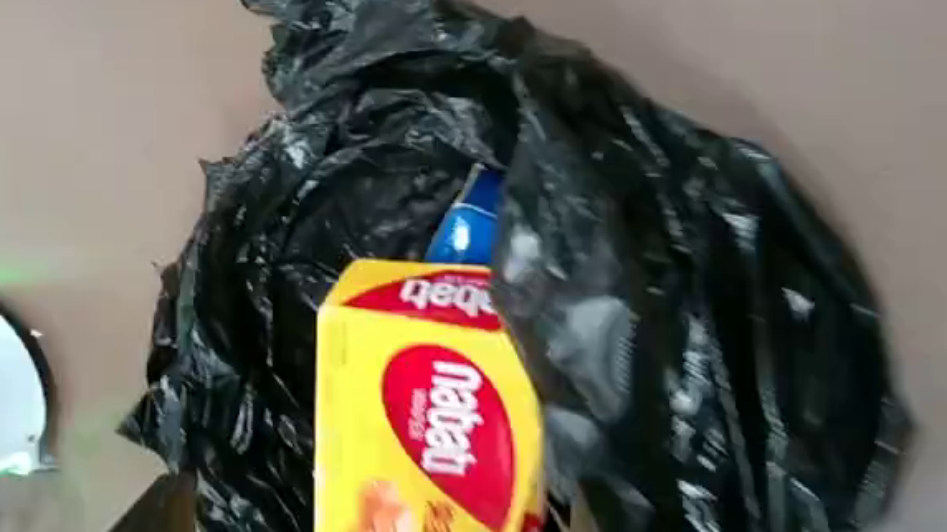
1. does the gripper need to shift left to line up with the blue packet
No.
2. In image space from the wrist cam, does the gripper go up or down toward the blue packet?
Up.
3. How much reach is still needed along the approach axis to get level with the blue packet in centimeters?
10.7cm.
